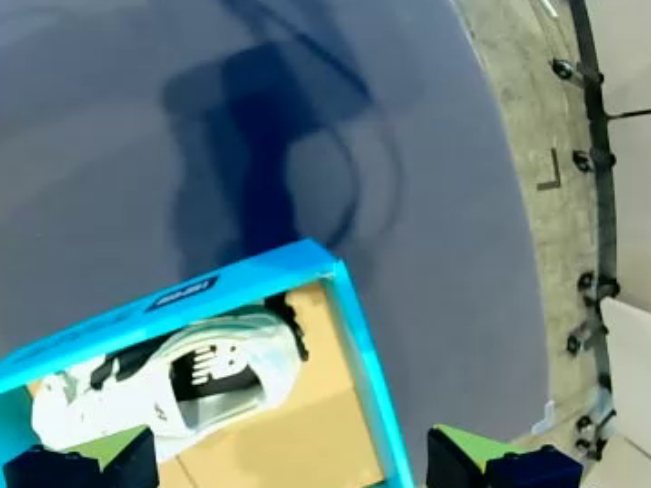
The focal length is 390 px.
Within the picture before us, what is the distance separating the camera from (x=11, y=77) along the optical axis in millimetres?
287

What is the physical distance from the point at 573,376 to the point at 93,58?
1.849 m

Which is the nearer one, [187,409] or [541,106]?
[187,409]

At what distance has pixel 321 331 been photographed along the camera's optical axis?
35.8 cm

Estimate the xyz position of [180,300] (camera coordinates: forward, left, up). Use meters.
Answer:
(0.249, 0.100, -0.038)

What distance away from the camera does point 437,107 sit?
1.175 feet

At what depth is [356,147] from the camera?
1.148 feet

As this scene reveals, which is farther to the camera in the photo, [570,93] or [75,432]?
[570,93]

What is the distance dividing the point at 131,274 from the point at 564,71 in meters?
1.555

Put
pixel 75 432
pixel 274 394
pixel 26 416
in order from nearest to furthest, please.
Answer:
pixel 274 394 → pixel 75 432 → pixel 26 416

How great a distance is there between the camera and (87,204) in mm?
317

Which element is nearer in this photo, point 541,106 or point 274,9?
point 274,9

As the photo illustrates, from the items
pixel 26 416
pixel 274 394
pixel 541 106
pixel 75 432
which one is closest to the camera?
pixel 274 394

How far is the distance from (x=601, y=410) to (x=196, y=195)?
2052 mm

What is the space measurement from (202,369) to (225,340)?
0.069 m

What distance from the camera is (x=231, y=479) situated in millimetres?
360

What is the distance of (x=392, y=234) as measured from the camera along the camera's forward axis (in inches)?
14.28

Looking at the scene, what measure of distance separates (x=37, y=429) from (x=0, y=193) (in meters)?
0.251

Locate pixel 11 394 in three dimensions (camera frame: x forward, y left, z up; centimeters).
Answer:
(28.8, 33.8, -15.4)

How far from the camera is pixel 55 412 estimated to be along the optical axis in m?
0.256

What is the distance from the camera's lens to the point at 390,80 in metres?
0.349

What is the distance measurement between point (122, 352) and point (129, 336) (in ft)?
0.313

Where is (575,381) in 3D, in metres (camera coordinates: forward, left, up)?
(1.363, -1.130, -0.568)
